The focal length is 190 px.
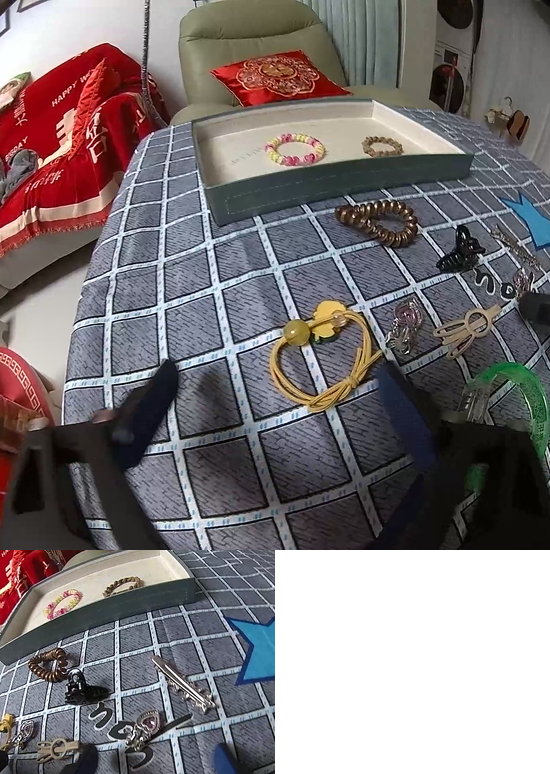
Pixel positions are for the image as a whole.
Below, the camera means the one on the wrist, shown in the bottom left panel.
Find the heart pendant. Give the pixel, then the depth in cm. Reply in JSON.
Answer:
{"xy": [144, 726], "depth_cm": 13.1}

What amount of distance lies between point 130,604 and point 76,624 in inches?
2.67

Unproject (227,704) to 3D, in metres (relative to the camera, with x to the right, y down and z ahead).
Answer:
(0.068, 0.030, 0.127)

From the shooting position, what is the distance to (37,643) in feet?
0.738

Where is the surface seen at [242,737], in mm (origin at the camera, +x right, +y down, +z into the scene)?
(74, 51, 108)

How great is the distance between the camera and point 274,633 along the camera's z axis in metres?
0.160

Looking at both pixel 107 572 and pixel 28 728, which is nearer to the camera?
pixel 28 728

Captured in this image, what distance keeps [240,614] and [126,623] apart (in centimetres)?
13.2

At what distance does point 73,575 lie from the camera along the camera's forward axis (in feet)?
1.169

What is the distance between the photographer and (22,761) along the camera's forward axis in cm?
13.6

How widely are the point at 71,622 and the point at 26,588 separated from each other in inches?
31.84

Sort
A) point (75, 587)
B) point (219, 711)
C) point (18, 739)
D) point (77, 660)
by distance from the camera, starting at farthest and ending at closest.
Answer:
point (75, 587)
point (77, 660)
point (18, 739)
point (219, 711)

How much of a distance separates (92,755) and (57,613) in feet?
0.767

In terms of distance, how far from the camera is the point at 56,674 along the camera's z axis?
0.180 m

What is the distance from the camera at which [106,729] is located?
13.8cm

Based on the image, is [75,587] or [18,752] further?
[75,587]

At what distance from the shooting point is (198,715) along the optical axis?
0.128m

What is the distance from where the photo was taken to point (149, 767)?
112 millimetres
